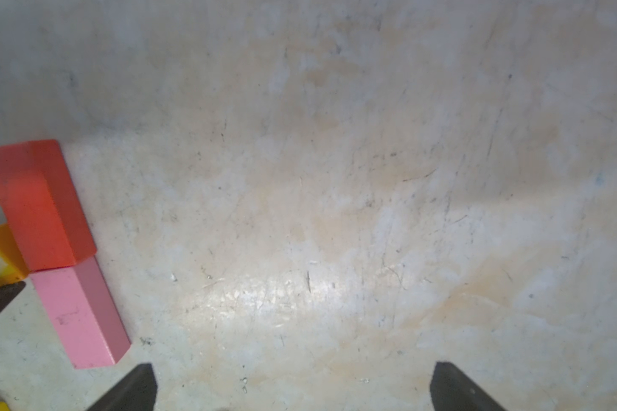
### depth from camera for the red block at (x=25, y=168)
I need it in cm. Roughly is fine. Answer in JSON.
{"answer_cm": 13}

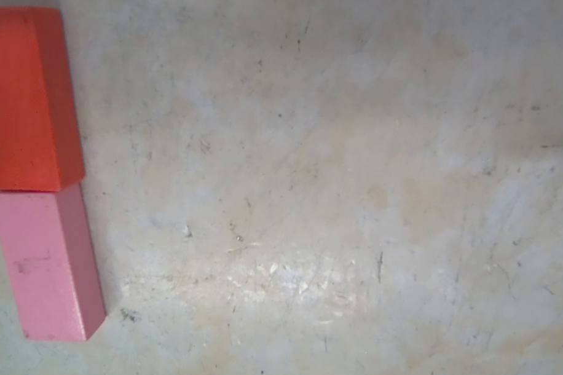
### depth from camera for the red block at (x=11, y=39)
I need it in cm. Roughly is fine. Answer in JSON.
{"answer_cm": 13}

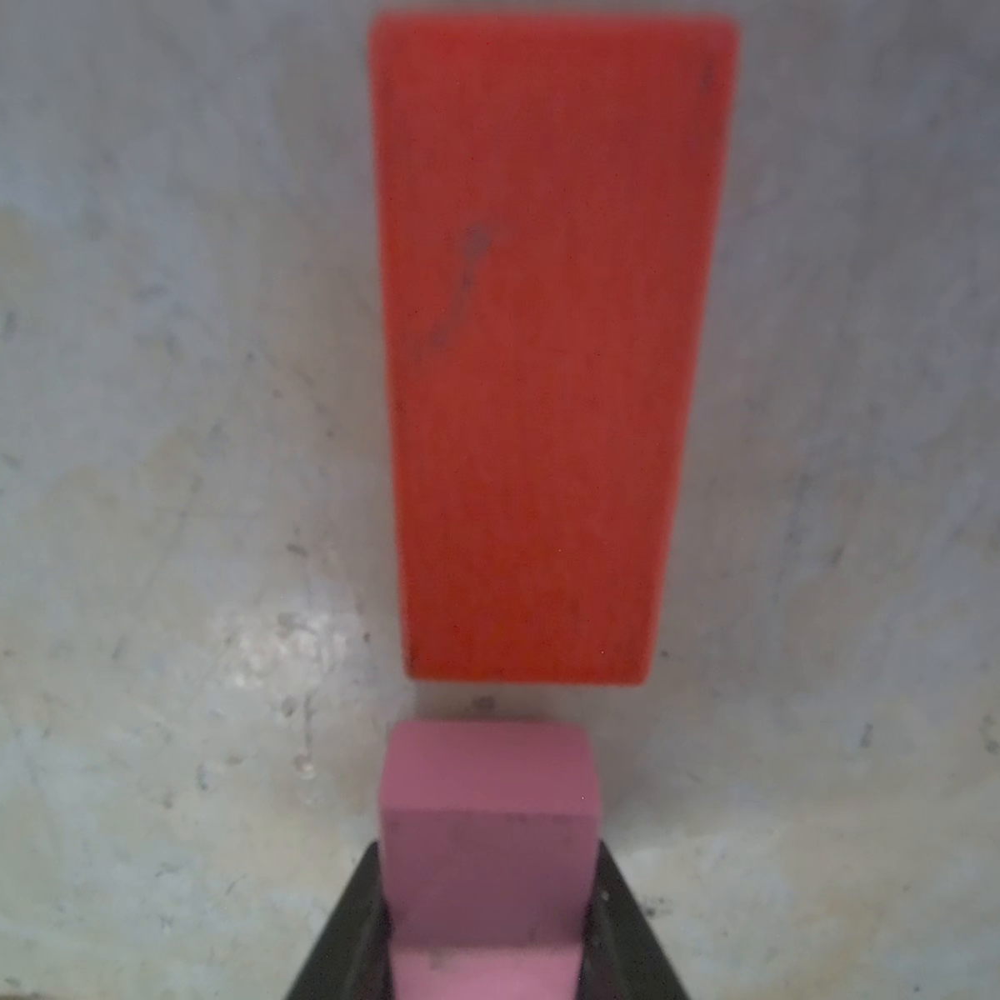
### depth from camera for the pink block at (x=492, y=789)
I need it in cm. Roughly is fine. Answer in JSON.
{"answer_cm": 7}

